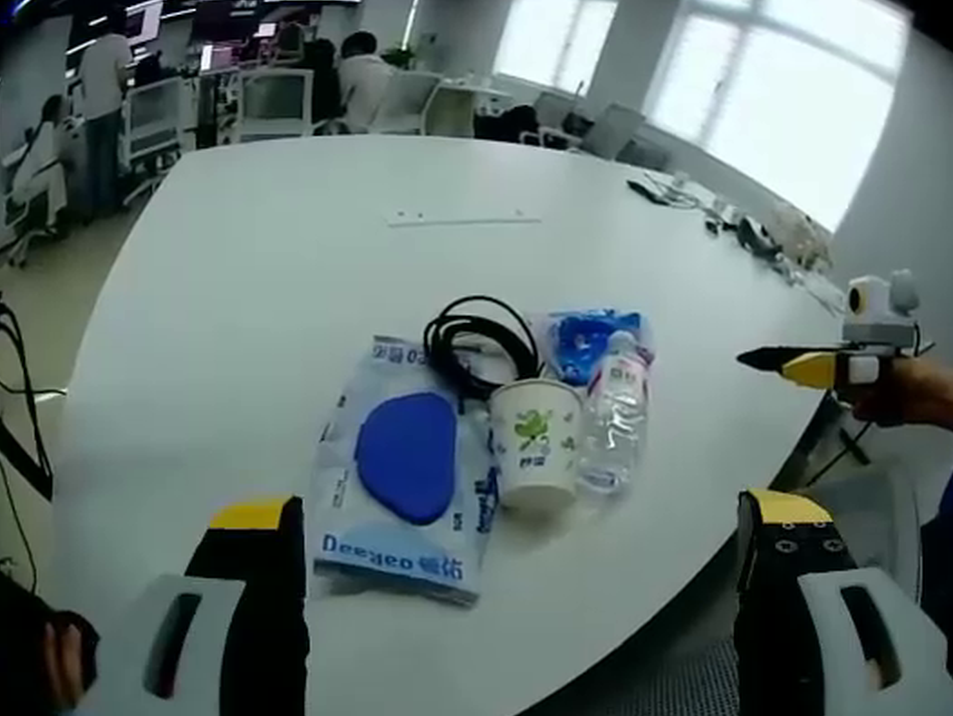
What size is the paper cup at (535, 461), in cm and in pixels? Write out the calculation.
Real size ≈ 9.7 cm
Edges: (535, 379), (535, 513)
Size in the image = 513 − 379 = 134 px
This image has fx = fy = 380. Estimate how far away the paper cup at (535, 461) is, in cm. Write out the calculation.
Depth = focal length × real size ÷ size in the image = 380 × 9.7 ÷ 134 = 27.5 cm
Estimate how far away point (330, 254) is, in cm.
44.6
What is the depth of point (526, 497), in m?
0.241
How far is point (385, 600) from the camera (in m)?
0.189
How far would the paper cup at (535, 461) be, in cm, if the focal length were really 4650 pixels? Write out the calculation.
Depth = focal length × real size ÷ size in the image = 4650 × 9.7 ÷ 134 = 336.6 cm
